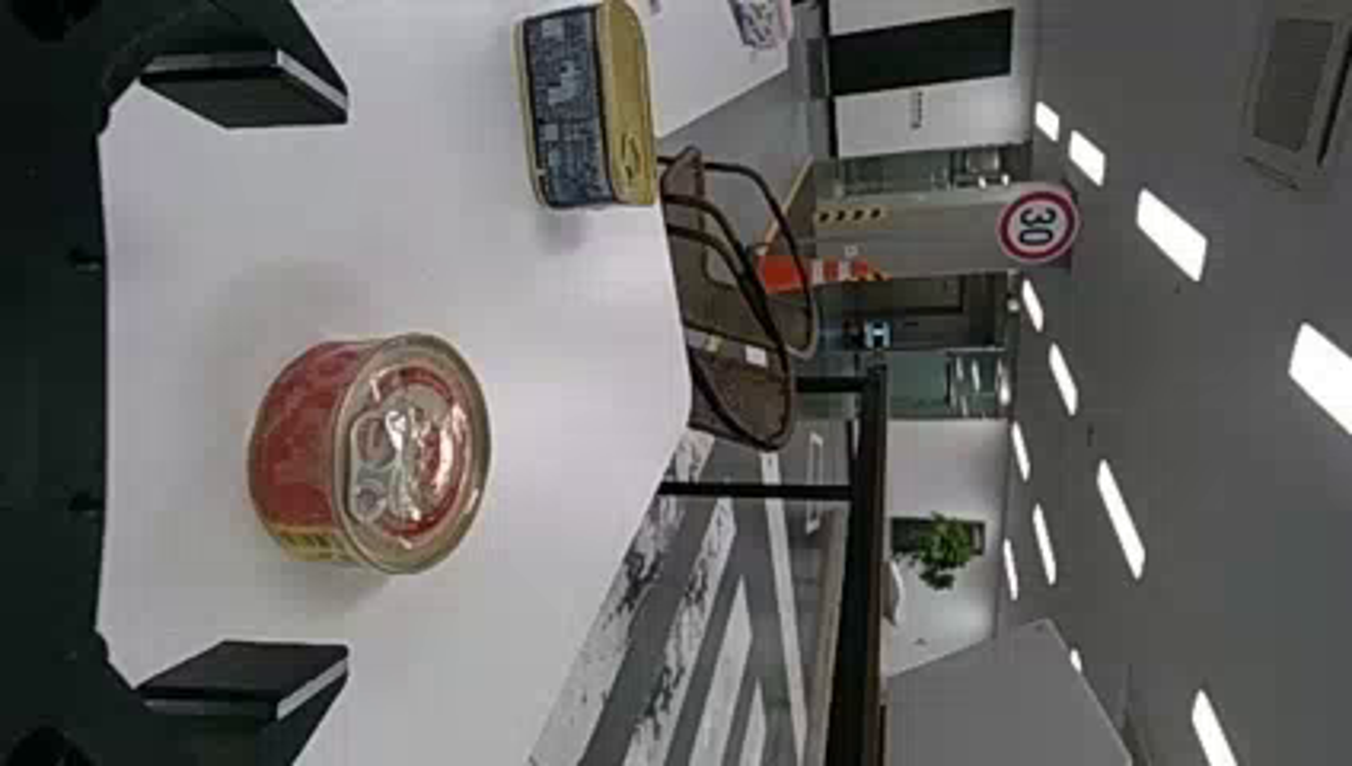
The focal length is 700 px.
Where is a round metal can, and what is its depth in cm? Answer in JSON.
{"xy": [368, 445], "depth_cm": 20.4}
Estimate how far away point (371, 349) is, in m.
0.206
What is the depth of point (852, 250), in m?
5.406
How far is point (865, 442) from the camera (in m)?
1.373
